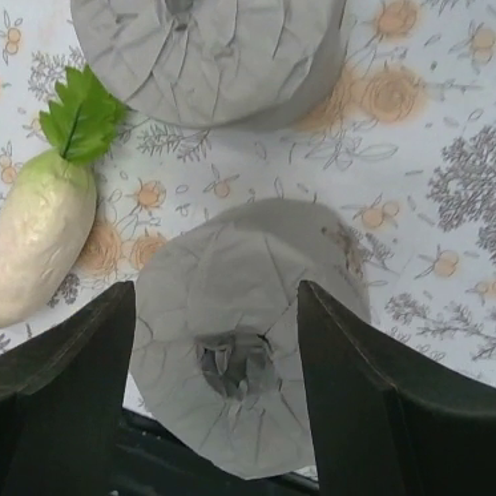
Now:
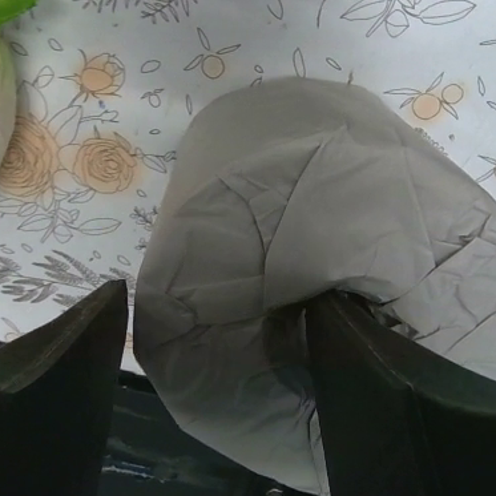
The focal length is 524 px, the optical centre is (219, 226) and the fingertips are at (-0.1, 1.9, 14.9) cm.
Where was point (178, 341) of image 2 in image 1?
[143, 349]
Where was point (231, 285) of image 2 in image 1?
[170, 315]
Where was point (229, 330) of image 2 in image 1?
[173, 346]
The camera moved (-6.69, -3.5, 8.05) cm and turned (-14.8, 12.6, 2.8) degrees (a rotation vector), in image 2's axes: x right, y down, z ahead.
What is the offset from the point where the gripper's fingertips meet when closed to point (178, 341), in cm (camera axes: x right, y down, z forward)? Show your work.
Match in image 1: (143, 349)
Lens distortion: small
With the camera's turn undone = (143, 349) rotated by (14.8, -12.6, -2.8) degrees = (26, 220)
Shift in x = 26 − 178 = -152 px
Pixels from centre = 26 − 219 = -193 px
Depth = (focal length × move right − pixels from centre × move ahead) / shift = (524 × (-6.69) − (-193) × 8.05) / (-152) = (-3505.56 − (-1553.65)) / (-152) = -1951.91 / (-152) = 12.8 cm
Right of the camera = (x − centre x) × depth / focal length = (178 − 219) × 12.8 / 524 = -1.0 cm
Down from the camera = (y − centre y) × depth / focal length = (341 − 226) × 12.8 / 524 = 2.8 cm
From the fingertips = (right, down, depth) − fingertips = (-1.0, 2.8, 12.8) − (-0.1, 1.9, 14.9) = (-0.9, 0.9, -2.1) cm
Between the fingers? yes
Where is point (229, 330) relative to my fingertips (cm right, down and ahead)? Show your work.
Match in image 1: (173, 346)
Lens distortion: small
With the camera's turn undone = (173, 346) rotated by (14.8, -12.6, -2.8) degrees = (58, 215)
Shift in x = 58 − 229 = -171 px
Pixels from centre = 58 − 219 = -161 px
Depth = (focal length × move right − pixels from centre × move ahead) / shift = (524 × (-6.69) − (-161) × 8.05) / (-171) = (-3505.56 − (-1296.05)) / (-171) = -2209.51 / (-171) = 12.9 cm
Right of the camera = (x − centre x) × depth / focal length = (229 − 219) × 12.9 / 524 = 0.2 cm
Down from the camera = (y − centre y) × depth / focal length = (330 − 226) × 12.9 / 524 = 2.6 cm
From the fingertips = (right, down, depth) − fingertips = (0.2, 2.6, 12.9) − (-0.1, 1.9, 14.9) = (0.3, 0.7, -2.0) cm
Between the fingers? maybe
